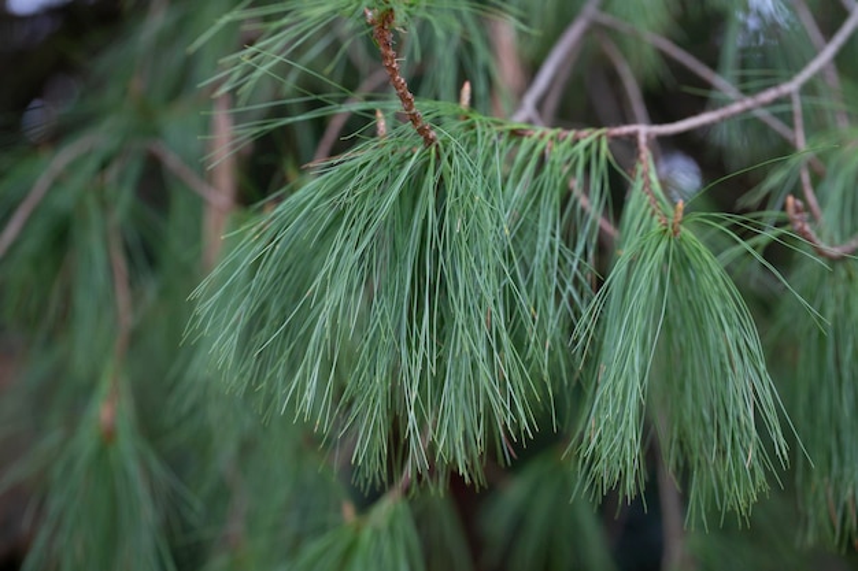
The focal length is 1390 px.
(1) What is the distance between the camera and the pine branch at (395, 73)? Tell me briefly.
Solution: Looking through the camera, the pine branch at (395, 73) is about 23.6 in away.
